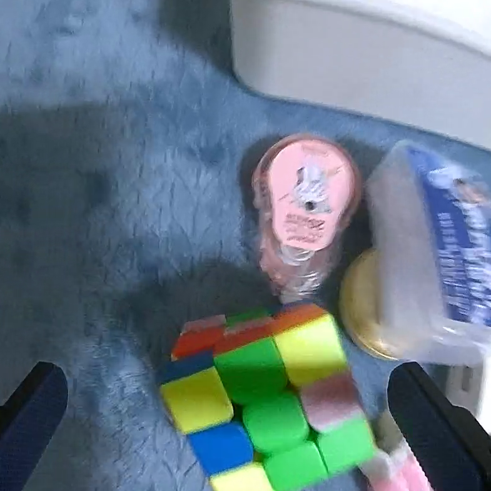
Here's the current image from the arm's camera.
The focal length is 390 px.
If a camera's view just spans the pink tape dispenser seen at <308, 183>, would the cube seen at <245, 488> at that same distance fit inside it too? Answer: yes
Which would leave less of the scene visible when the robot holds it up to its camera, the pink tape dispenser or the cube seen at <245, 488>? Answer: the pink tape dispenser
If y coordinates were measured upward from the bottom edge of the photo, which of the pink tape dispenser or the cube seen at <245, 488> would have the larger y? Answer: the pink tape dispenser
